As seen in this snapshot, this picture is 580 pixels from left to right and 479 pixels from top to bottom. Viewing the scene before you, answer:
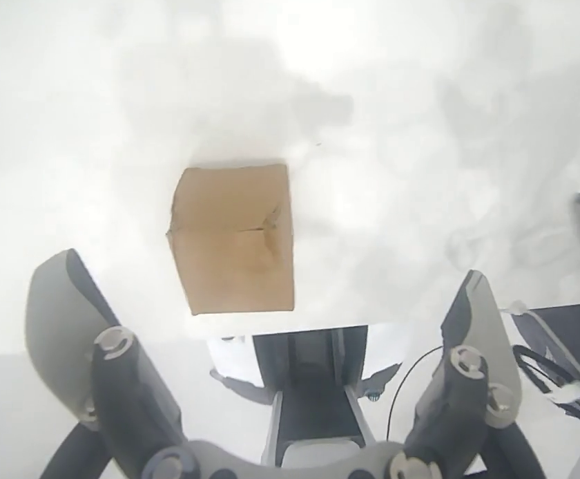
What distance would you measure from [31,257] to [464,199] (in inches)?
16.14

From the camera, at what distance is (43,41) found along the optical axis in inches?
8.27

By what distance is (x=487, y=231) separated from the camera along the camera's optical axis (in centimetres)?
31.1

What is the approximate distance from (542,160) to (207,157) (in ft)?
0.903

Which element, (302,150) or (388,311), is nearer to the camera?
(302,150)

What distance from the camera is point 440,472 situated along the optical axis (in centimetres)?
5.8

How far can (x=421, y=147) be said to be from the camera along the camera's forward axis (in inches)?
10.25

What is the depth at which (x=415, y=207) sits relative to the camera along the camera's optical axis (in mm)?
294

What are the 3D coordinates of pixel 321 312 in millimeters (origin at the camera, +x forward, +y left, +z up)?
(375, -36, -83)

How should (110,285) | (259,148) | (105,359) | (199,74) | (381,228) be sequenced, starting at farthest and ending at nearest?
1. (110,285)
2. (381,228)
3. (259,148)
4. (199,74)
5. (105,359)

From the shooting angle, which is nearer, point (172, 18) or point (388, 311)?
point (172, 18)

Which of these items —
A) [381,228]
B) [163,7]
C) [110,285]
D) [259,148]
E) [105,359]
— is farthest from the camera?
[110,285]

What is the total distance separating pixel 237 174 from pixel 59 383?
19.5 centimetres

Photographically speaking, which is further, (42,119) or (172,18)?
(42,119)

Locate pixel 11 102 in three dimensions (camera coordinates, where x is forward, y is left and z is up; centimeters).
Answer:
(23.1, 19.7, 9.7)

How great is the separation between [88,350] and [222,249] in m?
0.126

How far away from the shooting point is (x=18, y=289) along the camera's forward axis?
0.343 meters

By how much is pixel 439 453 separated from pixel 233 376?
1001mm

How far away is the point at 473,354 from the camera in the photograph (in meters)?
0.084

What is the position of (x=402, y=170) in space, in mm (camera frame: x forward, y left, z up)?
(272, -93, 57)

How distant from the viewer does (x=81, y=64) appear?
0.720 ft

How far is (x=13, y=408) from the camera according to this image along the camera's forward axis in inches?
70.10

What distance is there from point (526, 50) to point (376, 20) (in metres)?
0.108
